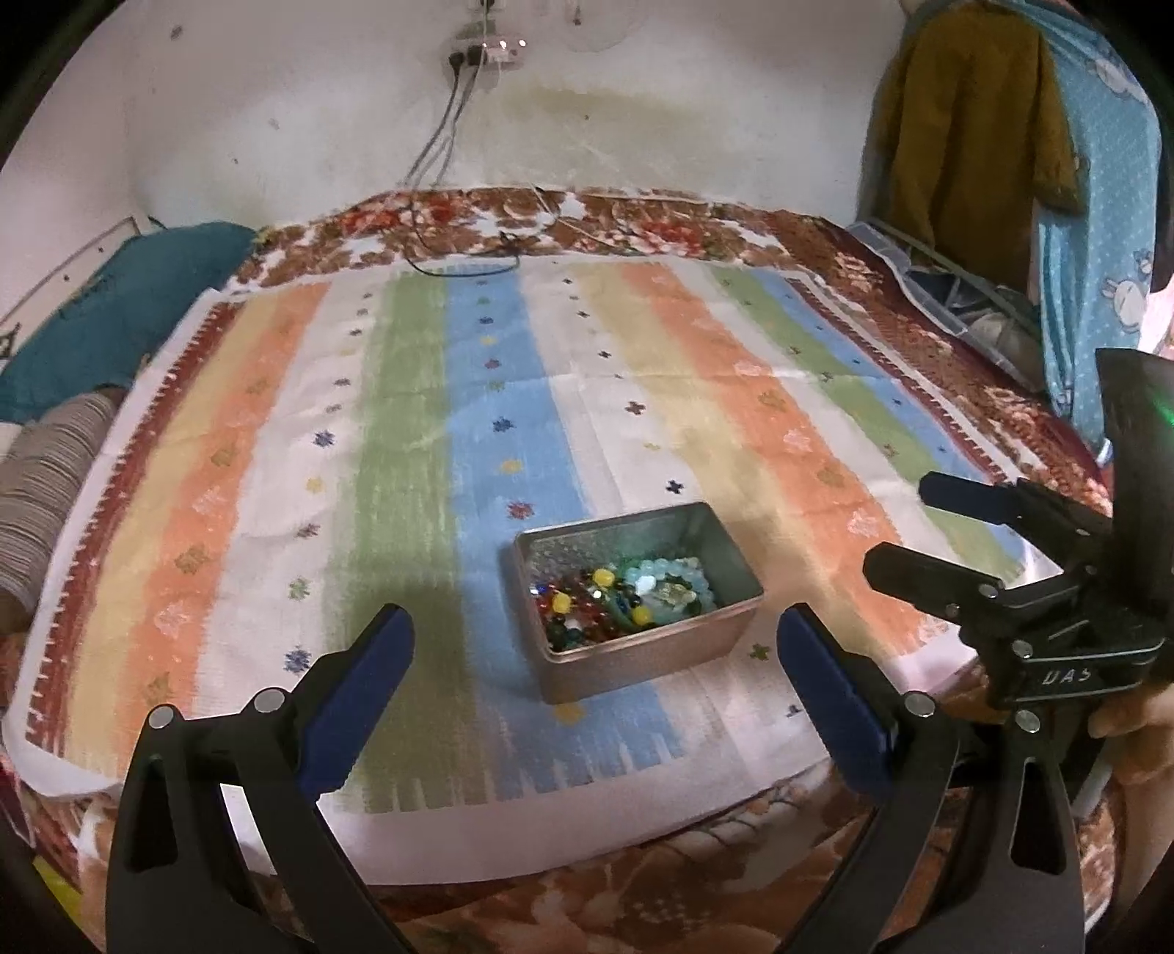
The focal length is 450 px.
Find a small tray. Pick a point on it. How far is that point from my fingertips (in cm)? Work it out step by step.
Where the fingertips would meet: pixel (594, 602), depth ≈ 13.1 cm
Small tray: pixel (544, 555), depth ≈ 30.2 cm
Ahead = object depth - fingertip depth = 30.2 - 13.1 = 17.1 cm
Right of the fingertips ≈ -3.4 cm
Down from the fingertips ≈ 1.3 cm
Total distance = √(ahead² + right² + down²) = √(17.1² + (-3.4)² + 1.3²) = 17.5 cm
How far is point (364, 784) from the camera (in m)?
0.201
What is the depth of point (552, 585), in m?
0.318
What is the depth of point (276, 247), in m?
0.709
